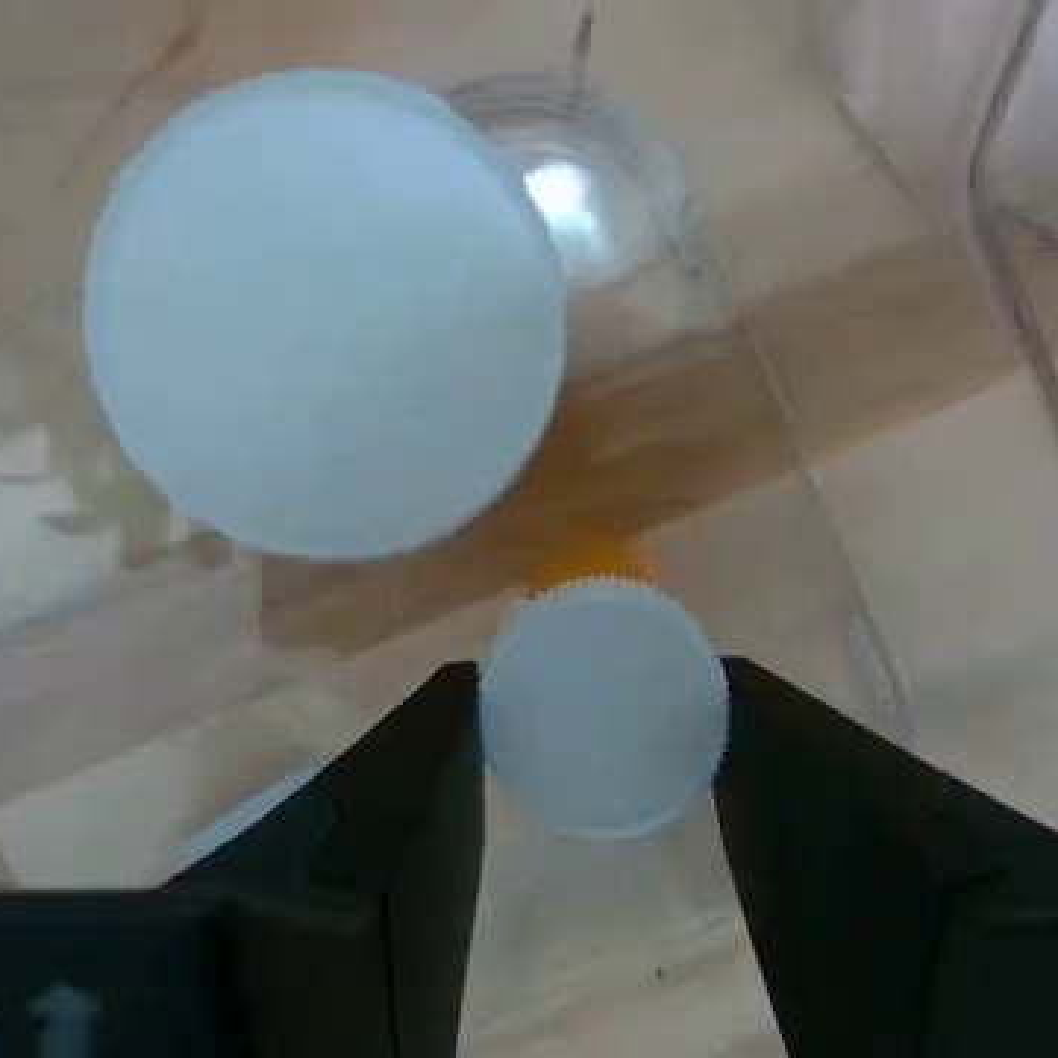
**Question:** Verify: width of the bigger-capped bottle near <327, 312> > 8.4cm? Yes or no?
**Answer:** No.

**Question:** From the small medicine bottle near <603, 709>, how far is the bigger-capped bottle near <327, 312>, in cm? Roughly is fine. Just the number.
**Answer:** 5

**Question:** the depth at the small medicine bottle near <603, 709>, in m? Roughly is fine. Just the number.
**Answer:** 0.10

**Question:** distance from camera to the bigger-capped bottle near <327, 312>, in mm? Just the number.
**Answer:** 87

